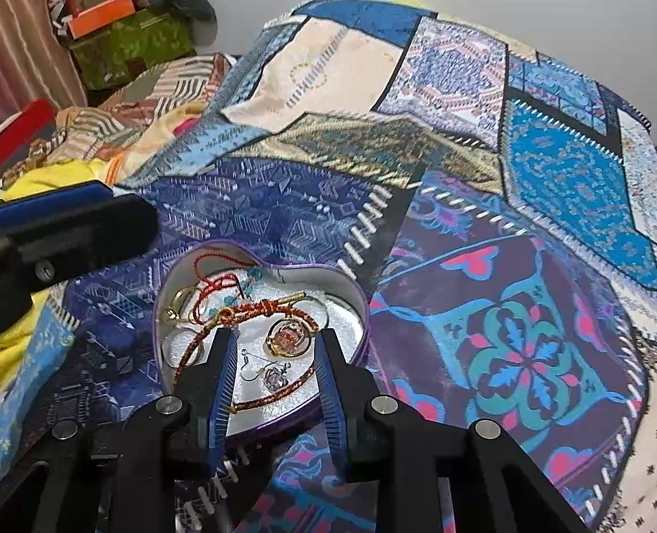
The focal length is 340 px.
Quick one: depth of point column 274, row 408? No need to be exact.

13 centimetres

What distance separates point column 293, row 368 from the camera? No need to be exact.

14 centimetres

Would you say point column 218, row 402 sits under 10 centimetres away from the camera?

Yes

